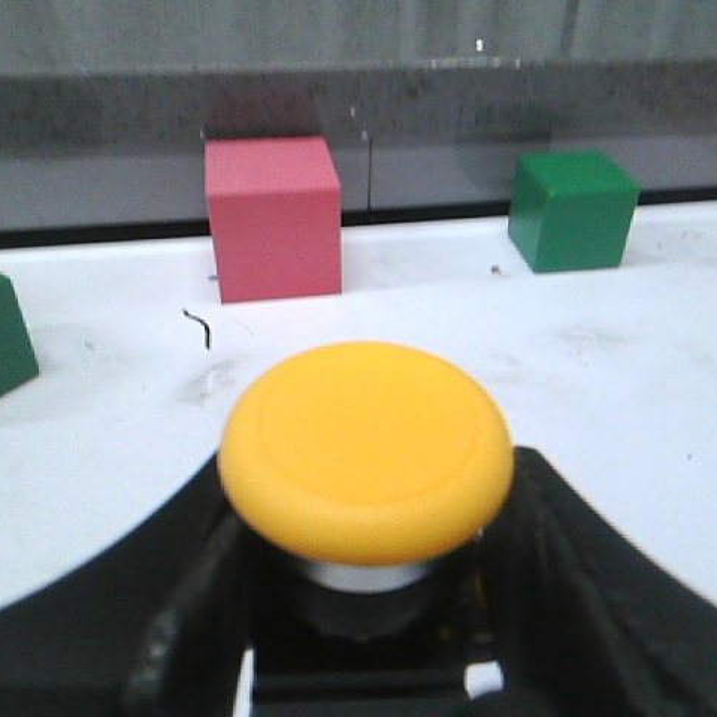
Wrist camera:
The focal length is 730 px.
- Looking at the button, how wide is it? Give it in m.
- Maybe 0.037 m.
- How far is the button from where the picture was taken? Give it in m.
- Roughly 0.090 m.
